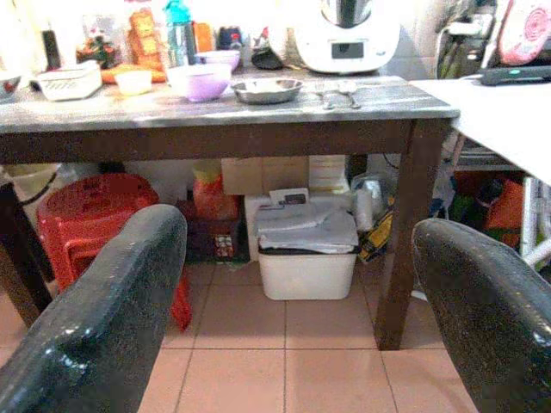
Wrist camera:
Between the spot at pixel (273, 241) and the spot at pixel (163, 262), the one that lies farther from the camera is the spot at pixel (273, 241).
The camera's distance to the spot at pixel (201, 398) comes out to 90.8 centimeters.
Taking the spot at pixel (130, 196) as the reference, the spot at pixel (290, 228) is farther away by 16.3 centimeters.
From the camera's viewpoint, the closer of the spot at pixel (77, 40) and the spot at pixel (143, 305) is the spot at pixel (143, 305).
